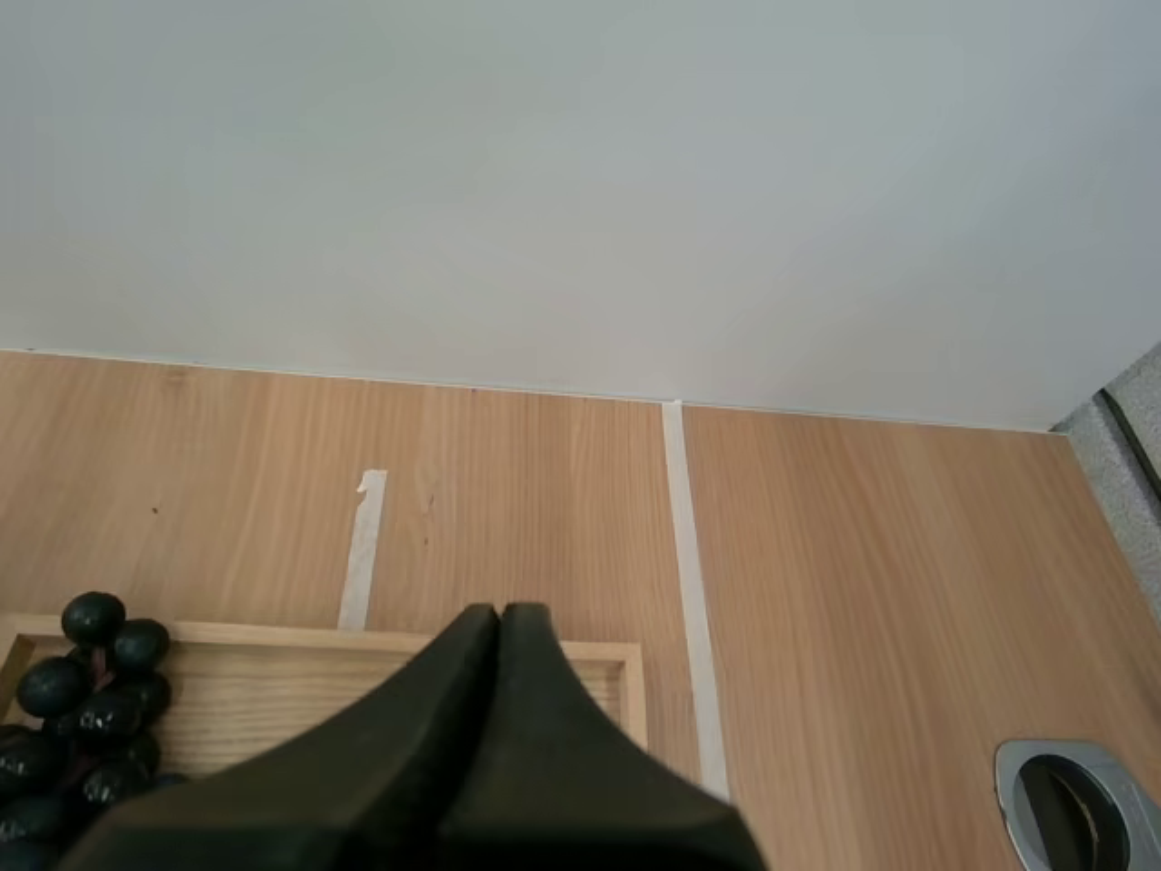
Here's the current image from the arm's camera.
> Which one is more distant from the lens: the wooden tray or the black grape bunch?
The wooden tray
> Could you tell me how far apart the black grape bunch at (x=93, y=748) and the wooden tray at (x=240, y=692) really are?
5.4 cm
